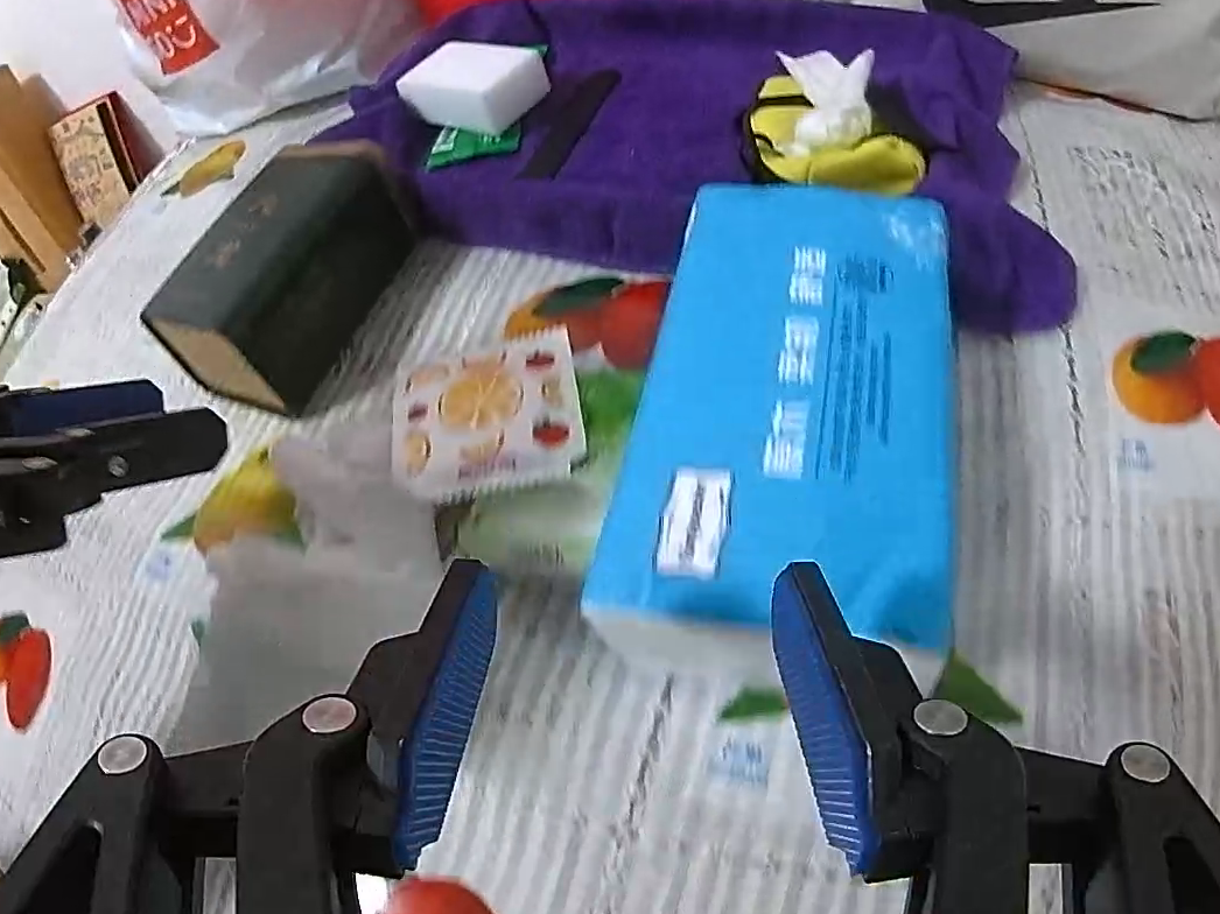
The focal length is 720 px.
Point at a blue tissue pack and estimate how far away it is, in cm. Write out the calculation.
Pixel: (797, 409)
Edges: (634, 427), (954, 441)
Apparent span = sqrt((954 - 634)^2 + (441 - 427)^2) = 320 px
Real span ≈ 8.3 cm
Distance = focal length * real span / apparent span = 720 * 8.3 / 320 = 18.7 cm
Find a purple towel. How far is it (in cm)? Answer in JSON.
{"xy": [693, 62], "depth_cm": 40.5}
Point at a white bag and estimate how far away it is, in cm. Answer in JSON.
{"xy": [253, 5], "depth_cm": 39.2}
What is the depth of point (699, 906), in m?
0.158
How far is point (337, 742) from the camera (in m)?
0.070
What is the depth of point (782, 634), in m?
0.113
